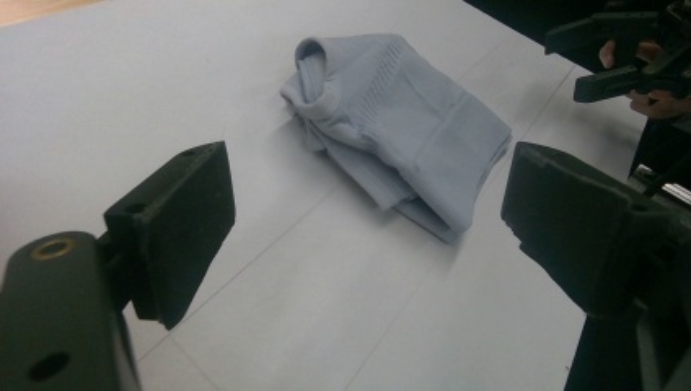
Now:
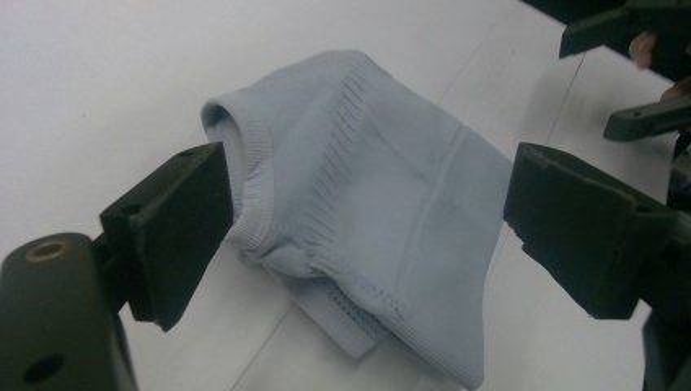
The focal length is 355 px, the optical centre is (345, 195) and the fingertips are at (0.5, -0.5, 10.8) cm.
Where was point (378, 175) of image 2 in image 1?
[406, 105]
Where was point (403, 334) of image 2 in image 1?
[418, 183]
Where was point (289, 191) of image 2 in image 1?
[351, 93]
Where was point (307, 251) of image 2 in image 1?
[358, 129]
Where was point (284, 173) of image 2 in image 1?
[348, 82]
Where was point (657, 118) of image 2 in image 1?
[609, 80]
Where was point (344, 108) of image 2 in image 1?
[387, 59]
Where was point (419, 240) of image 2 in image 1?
[432, 146]
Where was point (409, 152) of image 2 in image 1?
[428, 96]
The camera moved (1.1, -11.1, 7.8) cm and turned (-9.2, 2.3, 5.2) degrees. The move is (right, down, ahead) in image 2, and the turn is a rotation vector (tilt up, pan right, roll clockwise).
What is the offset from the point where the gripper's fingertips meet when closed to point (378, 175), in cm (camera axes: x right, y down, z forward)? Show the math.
Same point in image 1: (406, 105)
Lens distortion: small
Corrected for the turn = (406, 105) rotated by (9.2, -2.3, -5.2) degrees = (383, 37)
Parallax in y = 37 - 175 = -138 px
Pixels from centre = 37 - 195 = -158 px
Depth = (focal length · move down - pixels from centre · move ahead) / parallax = (355 · (-11.1) - (-158) · 7.8) / (-138) = (-3940.5 - (-1232.4)) / (-138) = -2708.1 / (-138) = 19.6 cm
Right of the camera = (x - centre x) · depth / focal length = (378 - 345) · 19.6 / 355 = 1.8 cm
Down from the camera = (y - centre y) · depth / focal length = (175 - 195) · 19.6 / 355 = -1.1 cm
From the fingertips = (right, down, depth) - fingertips = (1.8, -1.1, 19.6) - (0.5, -0.5, 10.8) = (1.3, -0.6, 8.8) cm
Between the fingers? no
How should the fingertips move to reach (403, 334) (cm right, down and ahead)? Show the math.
Same point in image 1: (418, 183)
Lens distortion: small
Corrected for the turn = (418, 183) rotated by (9.2, -2.3, -5.2) degrees = (401, 119)
Parallax in y = 119 - 334 = -215 px
Pixels from centre = 119 - 195 = -76 px
Depth = (focal length · move down - pixels from centre · move ahead) / parallax = (355 · (-11.1) - (-76) · 7.8) / (-215) = (-3940.5 - (-592.8)) / (-215) = -3347.7 / (-215) = 15.6 cm
Right of the camera = (x - centre x) · depth / focal length = (403 - 345) · 15.6 / 355 = 2.5 cm
Down from the camera = (y - centre y) · depth / focal length = (334 - 195) · 15.6 / 355 = 6.1 cm
From the fingertips = (right, down, depth) - fingertips = (2.5, 6.1, 15.6) - (0.5, -0.5, 10.8) = (2.0, 6.6, 4.8) cm
Between the fingers? no
